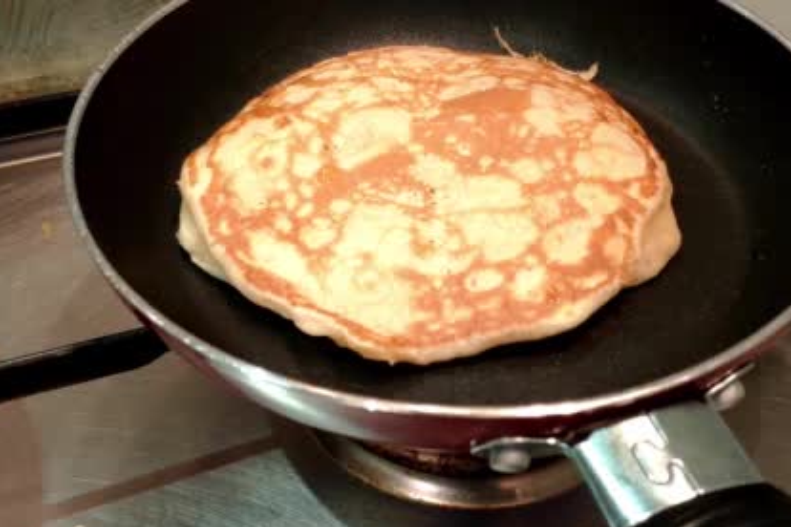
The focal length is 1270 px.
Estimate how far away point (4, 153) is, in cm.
45.7
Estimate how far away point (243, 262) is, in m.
0.340
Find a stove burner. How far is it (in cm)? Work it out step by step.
Position in the image: (448, 476)
Endpoints: (318, 442), (579, 484)
Size in the image = √((579 − 318)² + (484 − 442)²) = 264 px
Real size ≈ 7.4 cm
Depth = focal length × real size ÷ size in the image = 1270 × 7.4 ÷ 264 = 35.6 cm
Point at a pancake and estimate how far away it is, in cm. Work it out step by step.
Position in the image: (430, 203)
Endpoints: (182, 203), (667, 203)
Size in the image = 667 − 182 = 485 px
Real size ≈ 13.6 cm
Depth = focal length × real size ÷ size in the image = 1270 × 13.6 ÷ 485 = 35.6 cm
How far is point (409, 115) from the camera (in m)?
0.376
